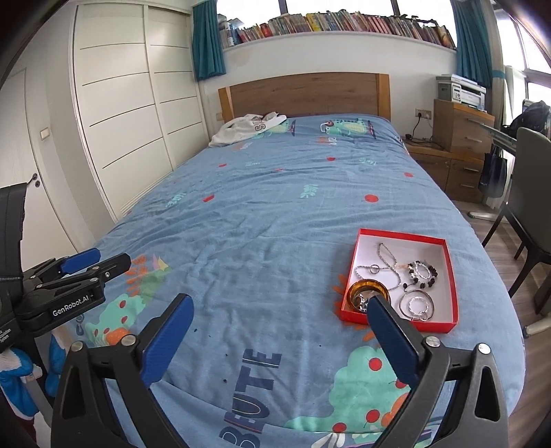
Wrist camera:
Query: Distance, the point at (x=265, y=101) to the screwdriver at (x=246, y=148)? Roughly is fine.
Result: I can't see the screwdriver here.
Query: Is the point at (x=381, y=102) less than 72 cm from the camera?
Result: no
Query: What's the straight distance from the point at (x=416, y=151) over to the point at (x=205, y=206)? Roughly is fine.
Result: It comes to 154 cm.
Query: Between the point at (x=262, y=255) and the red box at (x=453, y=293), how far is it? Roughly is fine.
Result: About 39 cm, straight-line.
